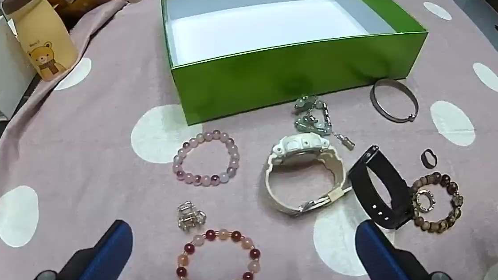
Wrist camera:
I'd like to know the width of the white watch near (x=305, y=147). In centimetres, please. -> 6.6 centimetres.
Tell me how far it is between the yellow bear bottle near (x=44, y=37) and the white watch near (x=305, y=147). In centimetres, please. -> 34.1 centimetres.
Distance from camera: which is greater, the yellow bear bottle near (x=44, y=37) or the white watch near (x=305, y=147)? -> The yellow bear bottle.
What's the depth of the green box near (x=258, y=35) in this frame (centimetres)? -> 33.5 centimetres.
